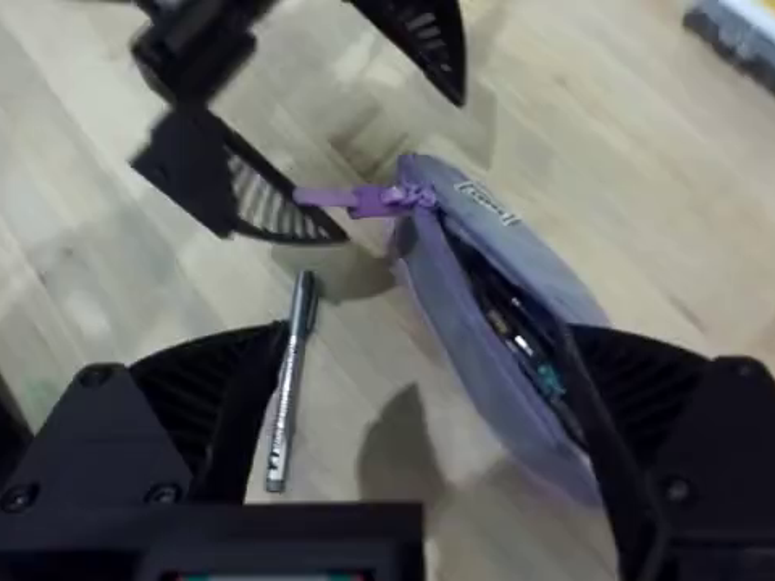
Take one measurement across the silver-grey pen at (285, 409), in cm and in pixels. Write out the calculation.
Physical size ≈ 14.2 cm
Edges: (271, 491), (310, 272)
Size in the image = sqrt((310 - 271)^2 + (491 - 272)^2) = 222 px
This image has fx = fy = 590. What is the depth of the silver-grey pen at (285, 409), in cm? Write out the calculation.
Distance from the camera = focal length * physical size / size in the image = 590 * 14.2 / 222 = 37.7 cm
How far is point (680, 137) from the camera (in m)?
0.39
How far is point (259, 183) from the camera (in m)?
0.28
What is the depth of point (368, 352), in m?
0.39
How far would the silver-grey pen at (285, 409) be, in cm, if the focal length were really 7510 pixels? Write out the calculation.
Distance from the camera = focal length * physical size / size in the image = 7510 * 14.2 / 222 = 480.4 cm
